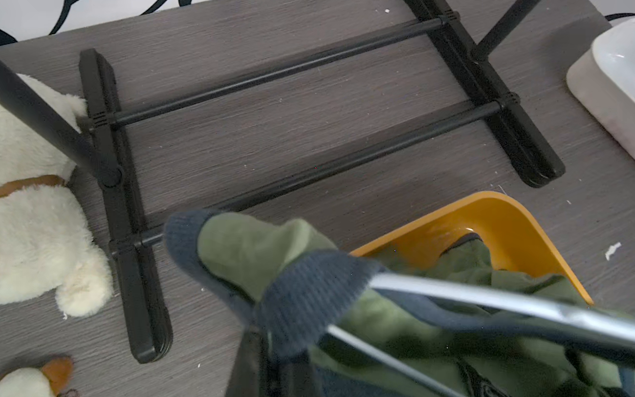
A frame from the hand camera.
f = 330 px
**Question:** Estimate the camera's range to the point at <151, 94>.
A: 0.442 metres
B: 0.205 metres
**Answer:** A

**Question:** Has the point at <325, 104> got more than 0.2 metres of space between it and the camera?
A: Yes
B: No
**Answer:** A

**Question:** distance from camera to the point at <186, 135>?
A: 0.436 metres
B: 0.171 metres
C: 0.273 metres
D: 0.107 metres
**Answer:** A

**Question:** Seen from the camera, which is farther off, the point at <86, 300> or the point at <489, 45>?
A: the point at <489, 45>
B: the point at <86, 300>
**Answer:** A

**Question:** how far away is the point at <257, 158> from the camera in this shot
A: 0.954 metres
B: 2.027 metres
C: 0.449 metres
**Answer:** C

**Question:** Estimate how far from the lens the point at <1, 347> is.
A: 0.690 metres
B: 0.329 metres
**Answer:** B

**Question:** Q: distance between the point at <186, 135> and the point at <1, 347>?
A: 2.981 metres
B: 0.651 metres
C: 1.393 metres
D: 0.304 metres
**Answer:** D

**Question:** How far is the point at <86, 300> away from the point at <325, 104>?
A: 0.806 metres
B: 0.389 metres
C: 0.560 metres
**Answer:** B

